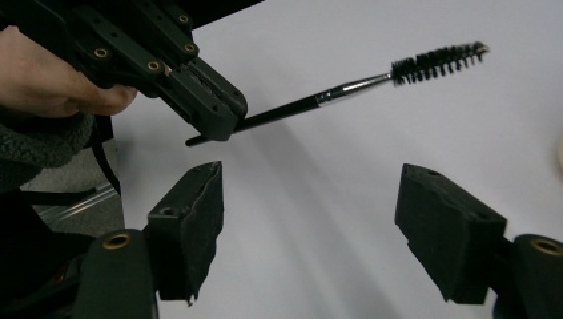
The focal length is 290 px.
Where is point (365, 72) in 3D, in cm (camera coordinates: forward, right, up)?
(30.1, 8.8, 9.1)

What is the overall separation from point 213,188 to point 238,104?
0.233 feet

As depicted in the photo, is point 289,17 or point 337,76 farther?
point 289,17

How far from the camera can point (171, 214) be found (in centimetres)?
6.9

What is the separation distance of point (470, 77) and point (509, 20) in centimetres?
10.3

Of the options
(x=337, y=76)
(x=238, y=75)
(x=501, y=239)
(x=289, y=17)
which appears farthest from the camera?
(x=289, y=17)

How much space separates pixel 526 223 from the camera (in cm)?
17.6

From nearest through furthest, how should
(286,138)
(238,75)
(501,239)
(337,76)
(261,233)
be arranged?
1. (501,239)
2. (261,233)
3. (286,138)
4. (337,76)
5. (238,75)

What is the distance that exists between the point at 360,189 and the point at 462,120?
0.347 ft

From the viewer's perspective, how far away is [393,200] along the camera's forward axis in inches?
8.10

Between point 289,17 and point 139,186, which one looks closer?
point 139,186

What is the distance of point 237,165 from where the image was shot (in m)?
0.260

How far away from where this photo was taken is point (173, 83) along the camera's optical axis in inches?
5.63

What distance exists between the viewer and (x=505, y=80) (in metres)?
0.250

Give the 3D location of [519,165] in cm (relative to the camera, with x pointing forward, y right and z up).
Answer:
(20.0, 16.6, -0.4)

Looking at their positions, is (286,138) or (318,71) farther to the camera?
(318,71)

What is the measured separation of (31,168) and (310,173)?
0.738 feet

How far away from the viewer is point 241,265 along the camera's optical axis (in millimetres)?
202

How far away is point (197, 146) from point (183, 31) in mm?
139

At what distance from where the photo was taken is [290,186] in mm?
233

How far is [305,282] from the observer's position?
18.4 cm

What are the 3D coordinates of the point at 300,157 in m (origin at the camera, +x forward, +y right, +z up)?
(0.249, 0.016, 0.002)

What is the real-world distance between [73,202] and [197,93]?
132.6cm
